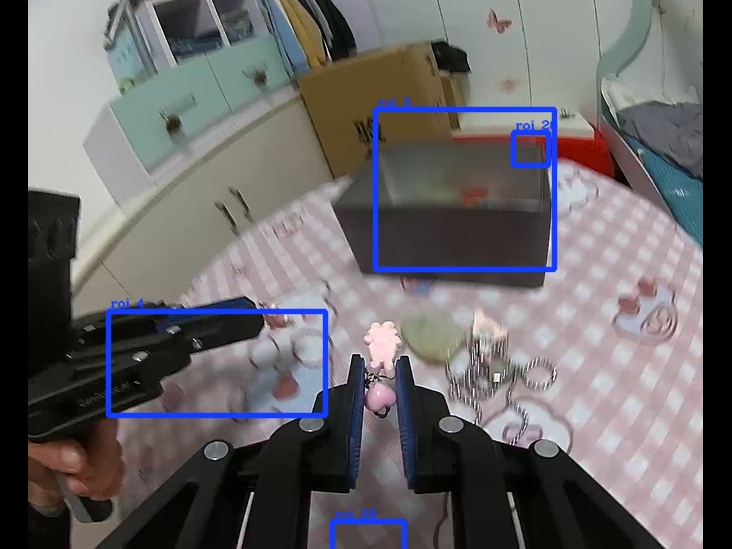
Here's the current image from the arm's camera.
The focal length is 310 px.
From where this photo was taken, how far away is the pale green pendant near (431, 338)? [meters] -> Around 0.184 m
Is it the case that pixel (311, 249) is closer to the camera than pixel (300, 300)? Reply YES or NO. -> NO
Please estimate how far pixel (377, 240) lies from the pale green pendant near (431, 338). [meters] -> Around 0.077 m
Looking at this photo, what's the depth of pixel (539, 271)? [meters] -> Around 0.176 m
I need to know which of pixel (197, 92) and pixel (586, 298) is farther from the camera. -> Pixel (197, 92)
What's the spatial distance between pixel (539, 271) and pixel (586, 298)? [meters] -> Around 0.041 m
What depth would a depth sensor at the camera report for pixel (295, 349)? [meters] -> Around 0.217 m
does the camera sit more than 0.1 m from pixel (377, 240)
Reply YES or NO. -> YES
